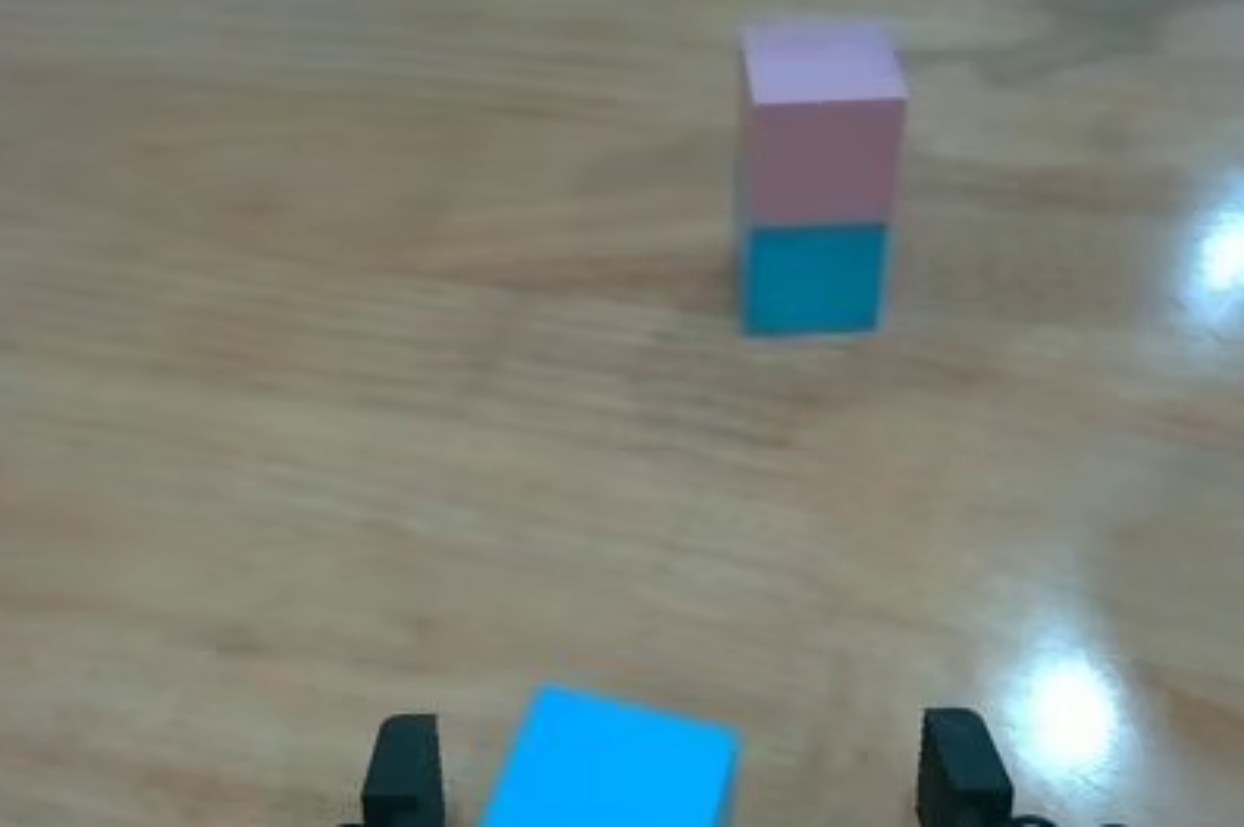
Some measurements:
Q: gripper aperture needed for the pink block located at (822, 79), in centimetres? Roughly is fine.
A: Roughly 3 centimetres.
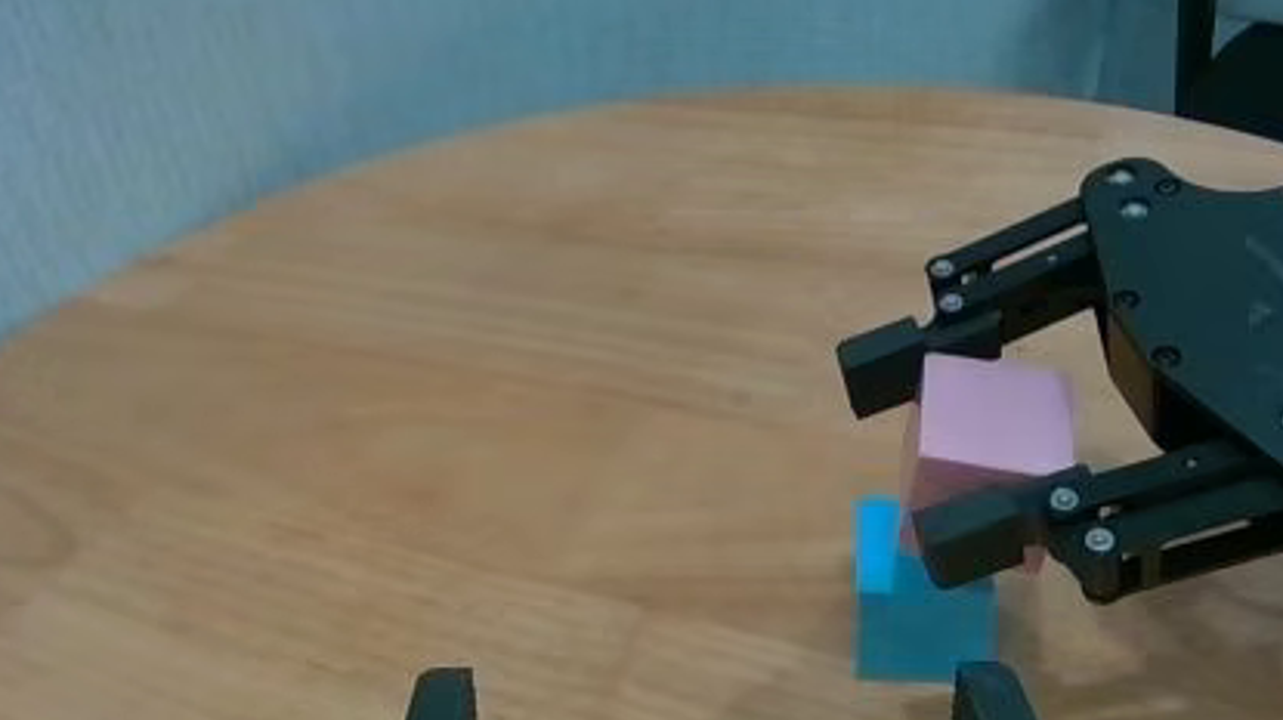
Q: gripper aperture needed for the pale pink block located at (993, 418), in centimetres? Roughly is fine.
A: Roughly 3 centimetres.
